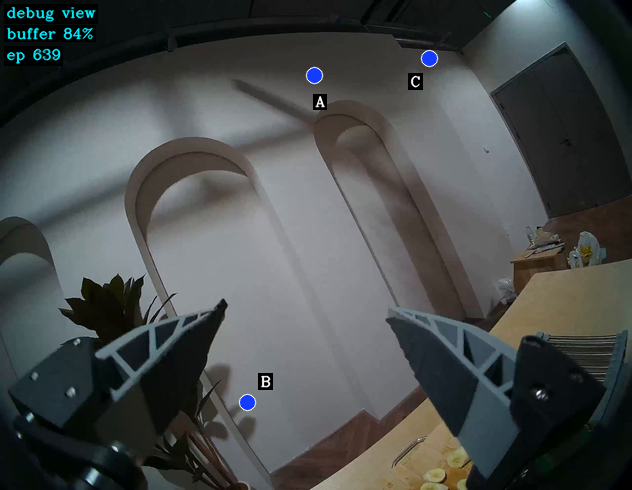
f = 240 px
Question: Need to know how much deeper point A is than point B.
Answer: 0.43 metres

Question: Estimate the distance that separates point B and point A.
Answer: 2.47 metres

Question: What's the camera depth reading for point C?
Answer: 2.89 metres

